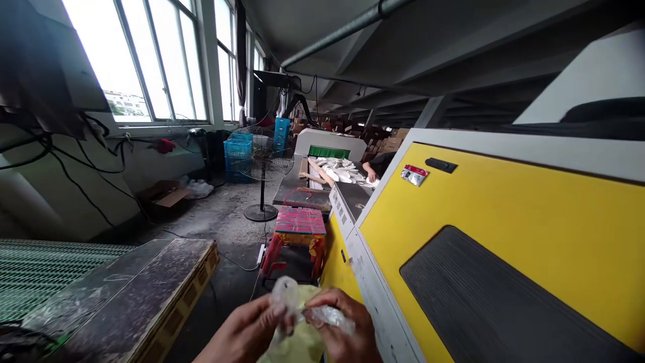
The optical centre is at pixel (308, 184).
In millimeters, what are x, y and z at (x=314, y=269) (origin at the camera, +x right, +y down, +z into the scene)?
(42, 790, 1114)

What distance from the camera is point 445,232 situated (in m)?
0.348

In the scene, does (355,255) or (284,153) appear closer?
(355,255)

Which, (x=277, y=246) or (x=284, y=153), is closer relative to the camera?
(x=277, y=246)

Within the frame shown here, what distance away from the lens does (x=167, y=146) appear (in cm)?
186.7

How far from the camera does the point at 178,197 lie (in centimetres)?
202.2

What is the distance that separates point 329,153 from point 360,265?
2763 millimetres

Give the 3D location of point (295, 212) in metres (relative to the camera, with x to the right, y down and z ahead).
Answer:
(-0.096, 0.269, 1.155)

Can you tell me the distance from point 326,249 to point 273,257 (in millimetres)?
404

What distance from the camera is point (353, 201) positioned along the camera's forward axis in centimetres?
101.3

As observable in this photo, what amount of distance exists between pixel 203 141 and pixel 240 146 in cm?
56.3

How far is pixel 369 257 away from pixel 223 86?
4037mm

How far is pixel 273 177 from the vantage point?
3297 mm

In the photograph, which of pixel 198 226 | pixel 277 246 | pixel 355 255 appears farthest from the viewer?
pixel 198 226

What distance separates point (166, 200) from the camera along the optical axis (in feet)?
6.230

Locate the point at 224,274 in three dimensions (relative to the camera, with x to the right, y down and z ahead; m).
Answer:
(-0.691, 0.967, 1.290)

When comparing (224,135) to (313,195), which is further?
(224,135)

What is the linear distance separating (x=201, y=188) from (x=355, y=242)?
230.9cm

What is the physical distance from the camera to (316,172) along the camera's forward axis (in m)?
2.121

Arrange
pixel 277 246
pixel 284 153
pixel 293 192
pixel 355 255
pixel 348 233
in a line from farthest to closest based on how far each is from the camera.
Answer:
pixel 284 153, pixel 293 192, pixel 277 246, pixel 348 233, pixel 355 255

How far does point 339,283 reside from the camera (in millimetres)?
815

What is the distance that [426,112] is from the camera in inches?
221.20

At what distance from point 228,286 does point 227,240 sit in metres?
0.559
